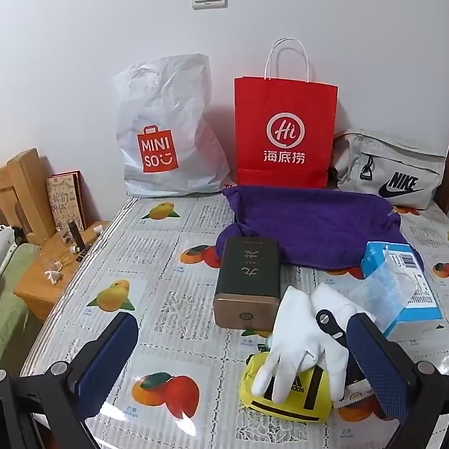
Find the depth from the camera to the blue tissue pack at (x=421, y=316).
Close to 25.8 centimetres.
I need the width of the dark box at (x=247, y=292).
My estimate is 7.7 centimetres.
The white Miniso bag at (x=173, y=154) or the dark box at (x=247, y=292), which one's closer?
It looks like the dark box is nearer.
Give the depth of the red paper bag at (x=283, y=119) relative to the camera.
I'd estimate 50.0 centimetres.
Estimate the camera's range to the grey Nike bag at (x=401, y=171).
Somewhere near 52.3 centimetres.
